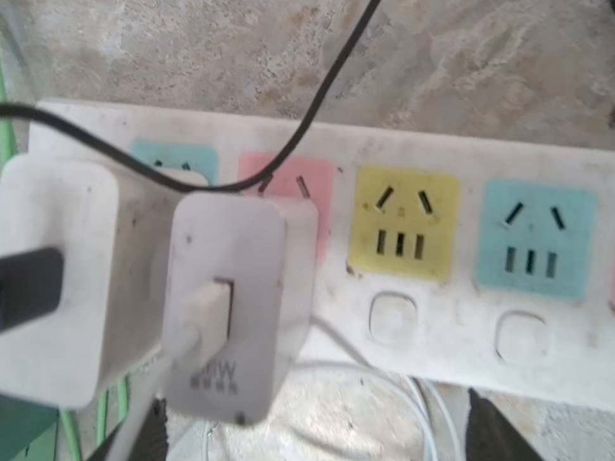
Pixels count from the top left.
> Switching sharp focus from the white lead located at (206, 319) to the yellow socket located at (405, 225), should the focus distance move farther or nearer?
Farther
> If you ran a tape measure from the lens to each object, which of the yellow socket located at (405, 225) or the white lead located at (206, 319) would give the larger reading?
The yellow socket
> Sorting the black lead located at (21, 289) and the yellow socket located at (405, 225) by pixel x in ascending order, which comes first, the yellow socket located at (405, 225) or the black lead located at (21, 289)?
The black lead
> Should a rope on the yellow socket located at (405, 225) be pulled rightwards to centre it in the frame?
No
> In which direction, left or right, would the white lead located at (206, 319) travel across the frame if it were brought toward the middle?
Right
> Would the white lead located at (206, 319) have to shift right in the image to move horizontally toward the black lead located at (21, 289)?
No
